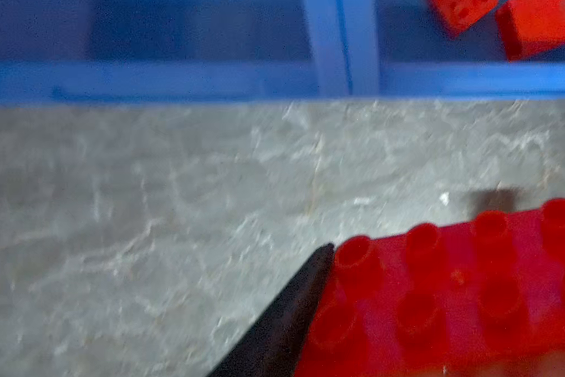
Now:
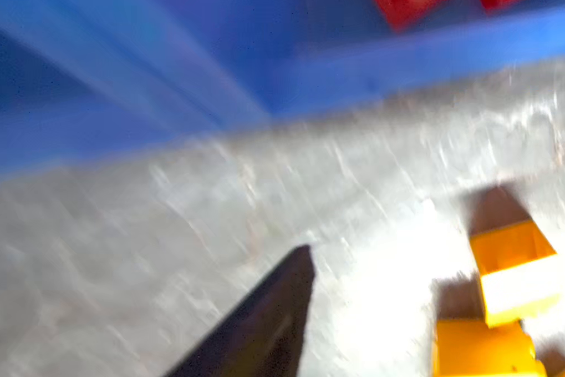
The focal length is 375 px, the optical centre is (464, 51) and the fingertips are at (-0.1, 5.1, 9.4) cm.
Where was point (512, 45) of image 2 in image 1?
[528, 82]
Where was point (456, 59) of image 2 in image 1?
[495, 84]
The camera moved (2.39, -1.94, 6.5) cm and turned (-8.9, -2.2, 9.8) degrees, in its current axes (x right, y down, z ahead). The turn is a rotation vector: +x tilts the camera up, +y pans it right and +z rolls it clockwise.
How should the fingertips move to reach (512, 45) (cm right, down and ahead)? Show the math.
Match in image 1: (528, 82)
Lens distortion: small, but non-square pixels can throw off triangulation
Depth by eye ≈ 11.9 cm
Right of the camera = (x − centre x) × depth ÷ focal length = (512 − 464) × 11.9 ÷ 375 = 1.5 cm
Down from the camera = (y − centre y) × depth ÷ focal length = (45 − 51) × 11.9 ÷ 375 = -0.2 cm
Offset = (right, down, depth) − fingertips = (1.5, -0.2, 11.9) − (-0.1, 5.1, 9.4) = (1.6, -5.3, 2.5) cm
Between the fingers? no
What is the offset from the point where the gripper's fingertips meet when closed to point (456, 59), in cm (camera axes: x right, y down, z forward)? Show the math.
Match in image 1: (495, 84)
Lens distortion: small
Corrected for the turn = (495, 84) rotated by (8.9, 2.2, -9.8) degrees = (510, 19)
Disparity in x = 510 − 456 = 54 px
Pixels from centre = 510 − 464 = 46 px
Depth = (focal length × move right − pixels from centre × move ahead) ÷ disparity = (375 × 2.39 − 46 × 6.5) ÷ 54 = (896.25 − 299) ÷ 54 = 597.25 ÷ 54 = 11.1 cm
Right of the camera = (x − centre x) × depth ÷ focal length = (456 − 464) × 11.1 ÷ 375 = -0.2 cm
Down from the camera = (y − centre y) × depth ÷ focal length = (59 − 51) × 11.1 ÷ 375 = 0.2 cm
Offset = (right, down, depth) − fingertips = (-0.2, 0.2, 11.1) − (-0.1, 5.1, 9.4) = (-0.1, -4.9, 1.7) cm
Between the fingers? no
